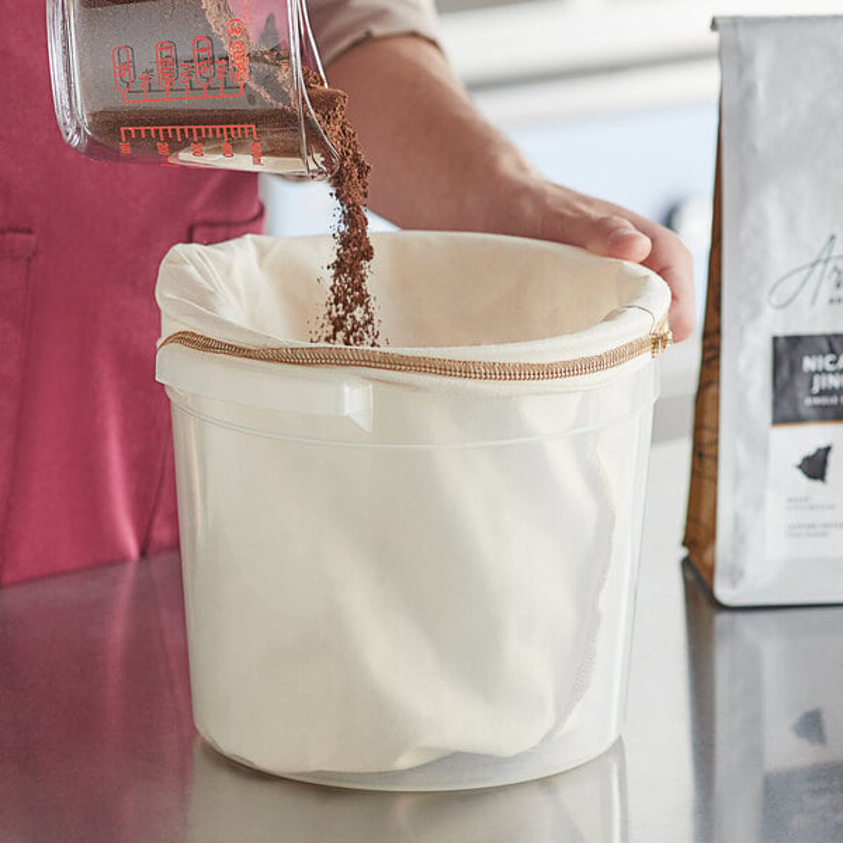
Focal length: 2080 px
The width across the white plastic bucket works out to 0.227 meters.
By my estimate, the white plastic bucket is 1.005 meters from the camera.
